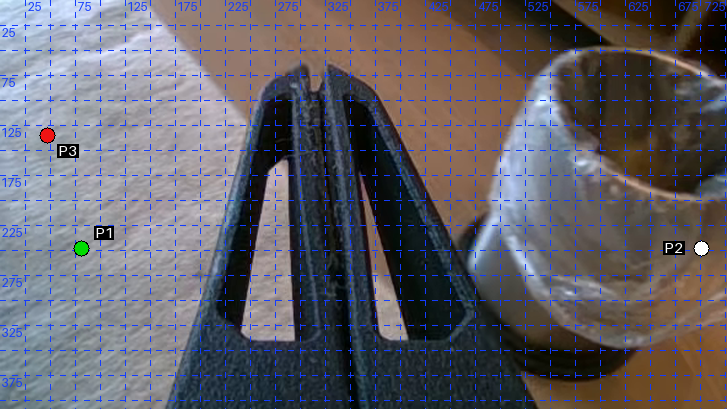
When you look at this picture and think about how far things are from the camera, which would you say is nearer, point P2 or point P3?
Point P2
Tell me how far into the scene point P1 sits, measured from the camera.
Around 93.5 cm
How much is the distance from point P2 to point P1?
Around 65.6 cm
